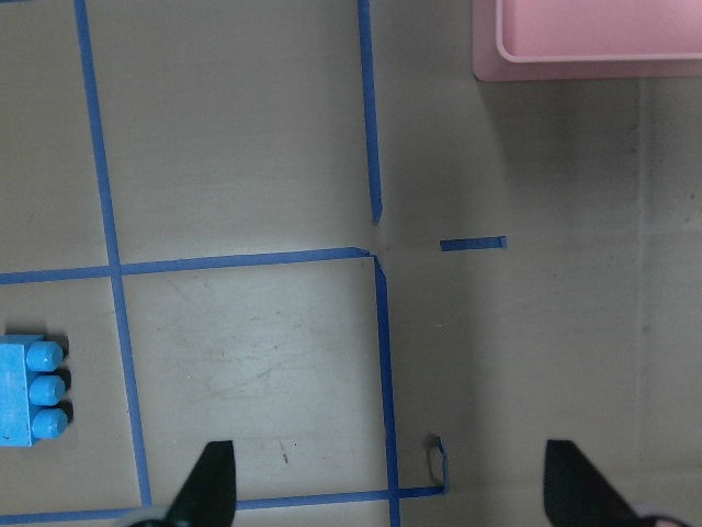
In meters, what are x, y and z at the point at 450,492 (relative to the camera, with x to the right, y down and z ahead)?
(0.094, 0.221, 0.496)

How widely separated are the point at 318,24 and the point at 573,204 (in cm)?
27.5

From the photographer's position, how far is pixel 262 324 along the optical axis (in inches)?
18.55

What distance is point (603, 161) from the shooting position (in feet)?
1.491

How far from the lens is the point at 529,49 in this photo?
43.8 cm

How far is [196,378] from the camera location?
0.478 m

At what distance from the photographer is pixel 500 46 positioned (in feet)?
1.220

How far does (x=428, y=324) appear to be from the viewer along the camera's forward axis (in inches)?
18.62

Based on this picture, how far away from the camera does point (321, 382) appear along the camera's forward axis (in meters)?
0.479

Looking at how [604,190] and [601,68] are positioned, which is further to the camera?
[604,190]

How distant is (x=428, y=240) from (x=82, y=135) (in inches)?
12.59

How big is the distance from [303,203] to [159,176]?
12.9 centimetres

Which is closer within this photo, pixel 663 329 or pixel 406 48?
pixel 406 48

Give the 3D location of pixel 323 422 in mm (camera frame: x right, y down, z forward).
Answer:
(-29, 149, 485)

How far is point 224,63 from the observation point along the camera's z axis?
17.32 inches

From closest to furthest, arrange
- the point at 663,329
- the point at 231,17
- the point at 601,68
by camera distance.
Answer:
the point at 601,68
the point at 231,17
the point at 663,329

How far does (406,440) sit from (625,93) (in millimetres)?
373
